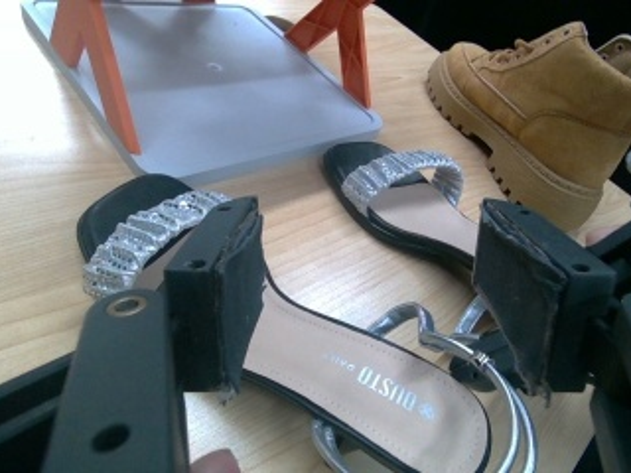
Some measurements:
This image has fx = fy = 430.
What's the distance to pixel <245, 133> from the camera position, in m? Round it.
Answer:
0.35 metres
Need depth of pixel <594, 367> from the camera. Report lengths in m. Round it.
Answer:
0.07 metres
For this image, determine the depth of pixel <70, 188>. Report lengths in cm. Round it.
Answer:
28 centimetres
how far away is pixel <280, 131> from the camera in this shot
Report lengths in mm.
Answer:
367 millimetres
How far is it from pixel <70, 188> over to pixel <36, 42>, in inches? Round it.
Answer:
7 inches
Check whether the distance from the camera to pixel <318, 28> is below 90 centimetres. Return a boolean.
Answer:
true
